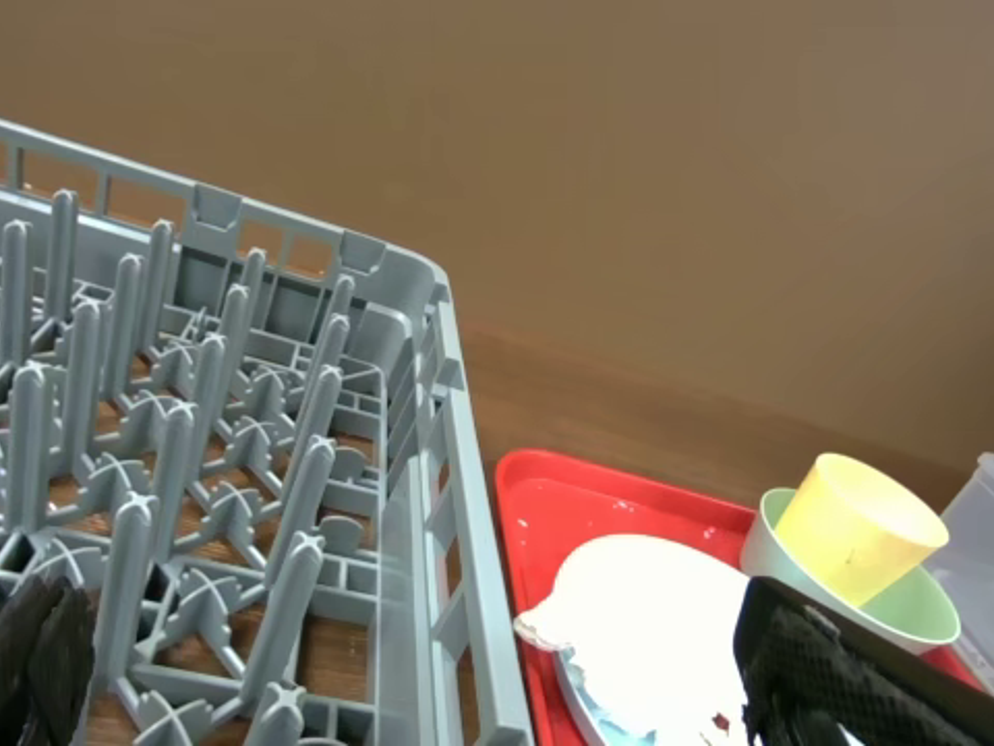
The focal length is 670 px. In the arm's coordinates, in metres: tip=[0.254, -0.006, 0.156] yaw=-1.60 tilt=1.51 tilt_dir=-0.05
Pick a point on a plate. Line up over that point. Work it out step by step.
Plate: at (642, 601)
Going straight down, the gripper lands: below the picture
Offset right in the picture ≈ 0.188 m
Offset up in the picture ≈ 0.190 m
Picture right, in the arm's axes = (cos(yaw), sin(yaw)) = (cos(-1.60), sin(-1.60)) = (-0.029, -1.000)
Picture up, in the arm's axes = (-sin(yaw), cos(yaw)) = (1.000, -0.029)
Move = offset right × picture right + offset up × picture up = 0.188 × (-0.029, -1.000) + 0.190 × (1.000, -0.029) = (0.185, -0.194) m
Target = tip + move = (0.254, -0.006) + (0.185, -0.194) = (0.439, -0.200) m
Length of the move = √(0.185² + (-0.194)²) = 0.268 m
Lined up already (within 0.02 m)? 0.268 ≥ 0.02, so no
